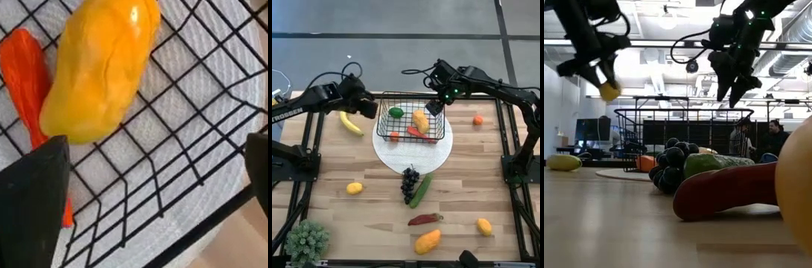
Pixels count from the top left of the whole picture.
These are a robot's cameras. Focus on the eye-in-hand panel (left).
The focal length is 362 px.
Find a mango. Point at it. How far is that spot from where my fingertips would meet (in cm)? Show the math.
Where the fingertips would meet: pixel (159, 149), depth: about 10.9 cm
Mango: pixel (96, 62), depth: about 22.7 cm
Forward = object depth - fingertip depth = 22.7 - 10.9 = 11.8 cm
Right of the fingertips: about -2.8 cm
Down from the fingertips: about -3.4 cm
Straight-line distance = sqrt(forward^2 + right^2 + down^2) = sqrt(11.8^2 + (-2.8)^2 + (-3.4)^2) = 12.6 cm
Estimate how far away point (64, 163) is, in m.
0.097
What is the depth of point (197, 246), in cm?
27.3
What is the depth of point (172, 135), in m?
0.273
